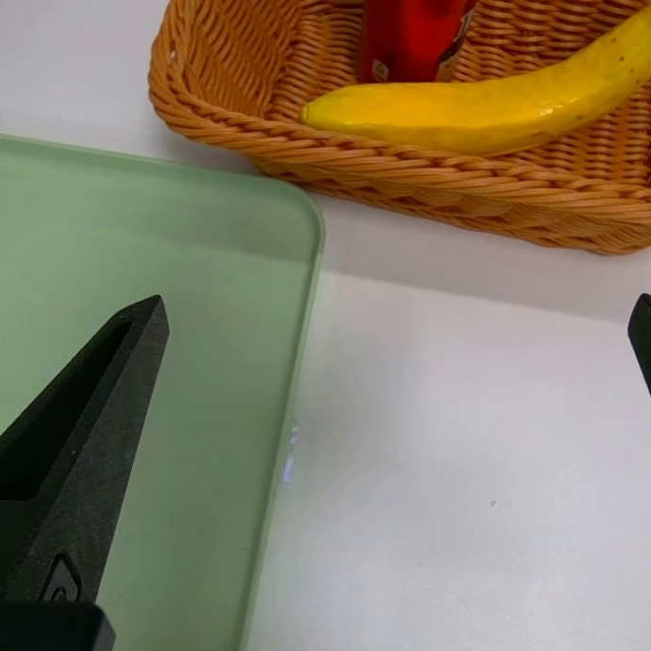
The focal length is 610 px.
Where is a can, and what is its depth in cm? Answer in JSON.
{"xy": [416, 29], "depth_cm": 30.1}
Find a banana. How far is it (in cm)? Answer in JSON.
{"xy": [499, 115], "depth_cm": 31.9}
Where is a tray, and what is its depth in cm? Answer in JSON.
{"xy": [62, 230], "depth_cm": 32.8}
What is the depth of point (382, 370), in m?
0.31
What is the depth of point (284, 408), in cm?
30.2
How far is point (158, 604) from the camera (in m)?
0.27
